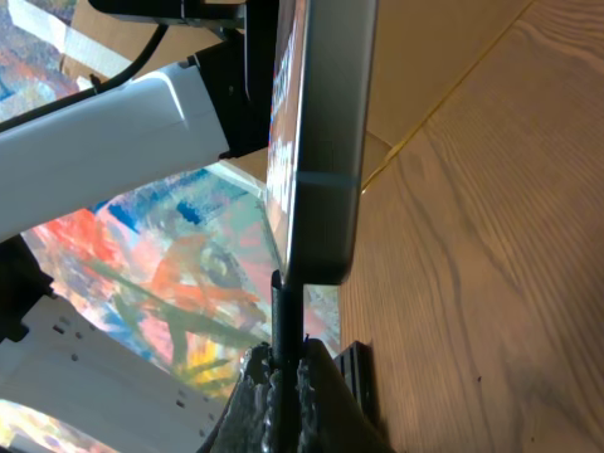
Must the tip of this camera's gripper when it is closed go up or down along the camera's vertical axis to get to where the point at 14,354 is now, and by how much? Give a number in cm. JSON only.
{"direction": "down", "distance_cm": 4.6}

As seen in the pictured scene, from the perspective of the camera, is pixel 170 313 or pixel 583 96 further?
pixel 170 313

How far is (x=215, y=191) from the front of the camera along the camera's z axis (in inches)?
33.08

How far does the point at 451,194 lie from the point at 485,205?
7.4 cm

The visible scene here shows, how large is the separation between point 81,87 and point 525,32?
0.733 m

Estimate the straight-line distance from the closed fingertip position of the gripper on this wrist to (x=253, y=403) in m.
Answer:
0.029

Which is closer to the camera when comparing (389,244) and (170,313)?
(389,244)

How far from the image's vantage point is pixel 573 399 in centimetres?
29.6

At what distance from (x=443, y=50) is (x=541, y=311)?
0.478 m

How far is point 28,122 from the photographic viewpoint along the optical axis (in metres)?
0.203

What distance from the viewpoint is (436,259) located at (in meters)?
0.505

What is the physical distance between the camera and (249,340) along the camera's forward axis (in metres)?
1.071

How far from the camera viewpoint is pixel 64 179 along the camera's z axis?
21.2cm

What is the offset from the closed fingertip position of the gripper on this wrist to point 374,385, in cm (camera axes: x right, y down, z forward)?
(9.1, 15.4, 39.5)

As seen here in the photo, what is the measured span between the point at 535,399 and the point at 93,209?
86.1 centimetres

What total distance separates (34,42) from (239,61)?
0.700 meters

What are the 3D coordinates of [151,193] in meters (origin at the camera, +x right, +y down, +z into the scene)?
(-0.319, -0.071, 0.847)

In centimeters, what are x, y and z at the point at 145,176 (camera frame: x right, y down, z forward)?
(-8.7, -2.7, 22.0)

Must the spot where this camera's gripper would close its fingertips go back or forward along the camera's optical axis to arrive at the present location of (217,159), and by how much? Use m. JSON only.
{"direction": "forward", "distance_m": 0.127}

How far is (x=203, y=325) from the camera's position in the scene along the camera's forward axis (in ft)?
3.450

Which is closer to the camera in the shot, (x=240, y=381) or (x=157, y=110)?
(x=240, y=381)

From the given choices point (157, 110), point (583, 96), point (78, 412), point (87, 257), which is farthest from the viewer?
point (87, 257)

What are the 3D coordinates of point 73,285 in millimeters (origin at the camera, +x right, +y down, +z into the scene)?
(-580, 149, 998)

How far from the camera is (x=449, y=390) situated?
39.0 cm

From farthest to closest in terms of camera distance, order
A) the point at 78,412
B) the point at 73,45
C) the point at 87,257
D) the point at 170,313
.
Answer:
the point at 170,313, the point at 87,257, the point at 73,45, the point at 78,412

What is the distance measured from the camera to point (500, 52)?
0.619 meters

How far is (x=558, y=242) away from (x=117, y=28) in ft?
2.258
